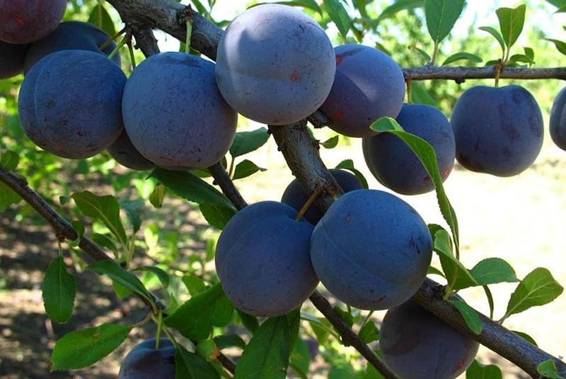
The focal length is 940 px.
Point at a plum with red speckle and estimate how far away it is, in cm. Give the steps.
Location: (275, 64)
Edges: (241, 14), (309, 115)
Span in pixels = √((309 - 241)² + (115 - 14)²) = 122 px
Real span ≈ 4.5 cm
Depth = focal length · real span / span in pixels = 940 · 4.5 / 122 = 34.7 cm
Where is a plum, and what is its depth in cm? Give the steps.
Location: (371, 250)
Edges: (326, 213), (418, 287)
Span in pixels = √((418 - 326)² + (287 - 213)²) = 118 px
Real span ≈ 4.5 cm
Depth = focal length · real span / span in pixels = 940 · 4.5 / 118 = 35.8 cm
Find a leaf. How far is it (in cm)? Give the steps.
Location: (428, 165)
Edges: (390, 117), (459, 247)
Span in pixels = √((459 - 390)² + (247 - 117)²) = 147 px
Real span ≈ 5.6 cm
Depth = focal length · real span / span in pixels = 940 · 5.6 / 147 = 35.8 cm
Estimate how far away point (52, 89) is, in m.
0.375
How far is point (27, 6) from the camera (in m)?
0.400
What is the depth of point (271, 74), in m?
0.346
